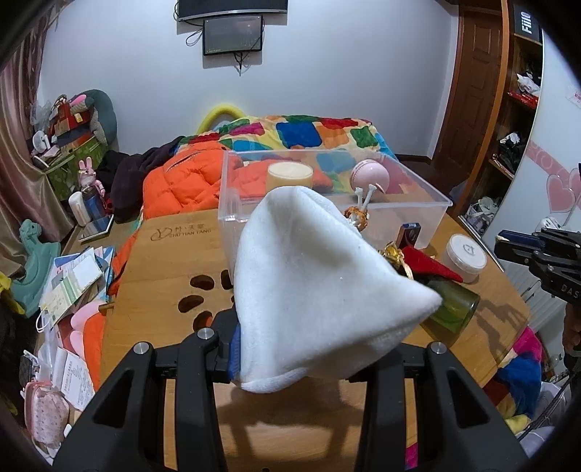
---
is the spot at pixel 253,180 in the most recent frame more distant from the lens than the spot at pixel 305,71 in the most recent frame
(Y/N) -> N
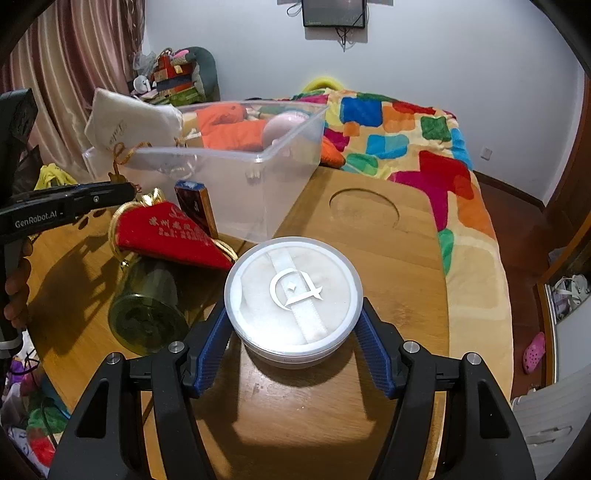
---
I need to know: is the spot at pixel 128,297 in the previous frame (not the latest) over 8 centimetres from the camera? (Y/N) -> Y
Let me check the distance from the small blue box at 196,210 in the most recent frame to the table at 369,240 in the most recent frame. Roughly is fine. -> approximately 14 centimetres
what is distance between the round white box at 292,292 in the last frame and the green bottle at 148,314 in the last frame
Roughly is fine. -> approximately 7 centimetres
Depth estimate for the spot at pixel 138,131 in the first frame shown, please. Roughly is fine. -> approximately 127 centimetres
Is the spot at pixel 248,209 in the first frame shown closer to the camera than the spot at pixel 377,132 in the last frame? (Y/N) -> Y
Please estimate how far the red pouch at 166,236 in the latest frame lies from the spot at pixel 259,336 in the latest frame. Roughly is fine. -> approximately 8 centimetres
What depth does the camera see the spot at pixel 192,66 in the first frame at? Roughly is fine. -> approximately 110 centimetres
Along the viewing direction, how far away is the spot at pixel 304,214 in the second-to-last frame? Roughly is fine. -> approximately 8 centimetres
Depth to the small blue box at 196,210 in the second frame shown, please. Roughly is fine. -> approximately 15 centimetres
